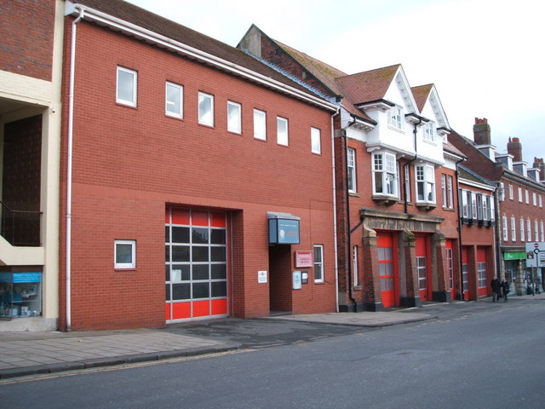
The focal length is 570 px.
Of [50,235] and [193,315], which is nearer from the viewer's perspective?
[50,235]

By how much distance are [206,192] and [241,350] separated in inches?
246

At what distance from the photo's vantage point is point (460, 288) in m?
33.7

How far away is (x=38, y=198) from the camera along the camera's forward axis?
44.7 feet

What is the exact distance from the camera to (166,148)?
16188 millimetres

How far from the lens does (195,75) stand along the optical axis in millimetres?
17375

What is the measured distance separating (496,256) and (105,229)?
1289 inches

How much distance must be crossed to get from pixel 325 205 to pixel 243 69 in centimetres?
683

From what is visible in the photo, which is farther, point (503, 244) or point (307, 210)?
point (503, 244)

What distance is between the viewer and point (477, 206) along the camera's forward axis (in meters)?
38.1

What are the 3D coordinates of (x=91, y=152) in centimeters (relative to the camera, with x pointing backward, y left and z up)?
(-1420, 447, 129)

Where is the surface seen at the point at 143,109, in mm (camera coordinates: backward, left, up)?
(-15664, 3516, 2588)

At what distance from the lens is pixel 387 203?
1024 inches

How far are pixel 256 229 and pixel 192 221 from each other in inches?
97.9

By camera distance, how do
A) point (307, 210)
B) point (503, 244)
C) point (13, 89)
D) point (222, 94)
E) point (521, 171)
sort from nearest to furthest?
point (13, 89)
point (222, 94)
point (307, 210)
point (503, 244)
point (521, 171)

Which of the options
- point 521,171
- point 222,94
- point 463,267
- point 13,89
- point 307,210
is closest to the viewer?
point 13,89

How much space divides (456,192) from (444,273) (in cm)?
602

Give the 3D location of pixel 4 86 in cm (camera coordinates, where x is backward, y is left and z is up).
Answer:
(-1283, 598, 263)

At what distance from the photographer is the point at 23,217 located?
13836 mm

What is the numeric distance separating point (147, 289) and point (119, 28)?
6.84 meters

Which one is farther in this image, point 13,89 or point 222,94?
point 222,94

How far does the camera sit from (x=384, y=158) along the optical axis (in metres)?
25.6

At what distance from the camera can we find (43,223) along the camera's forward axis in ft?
43.7
